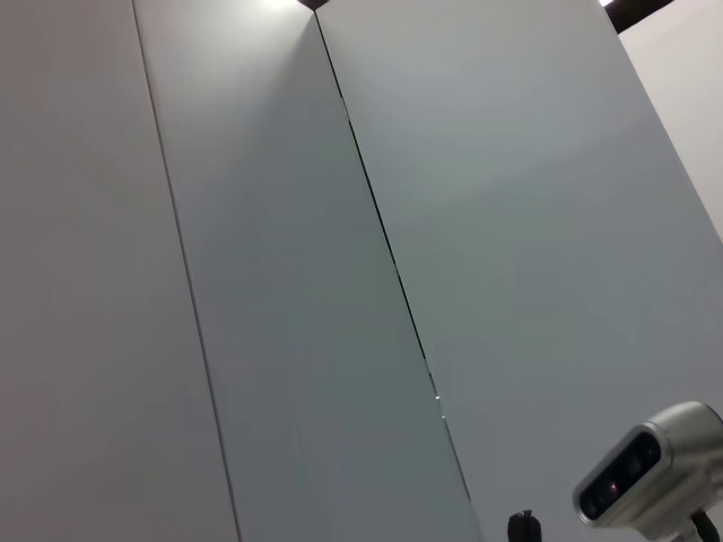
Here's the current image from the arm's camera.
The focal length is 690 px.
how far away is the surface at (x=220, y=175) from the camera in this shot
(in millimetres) 794 mm.
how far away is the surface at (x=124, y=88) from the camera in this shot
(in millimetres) 721 mm.
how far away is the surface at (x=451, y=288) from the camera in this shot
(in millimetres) 1015 mm.
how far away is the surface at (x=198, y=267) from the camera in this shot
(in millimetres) 692 mm.
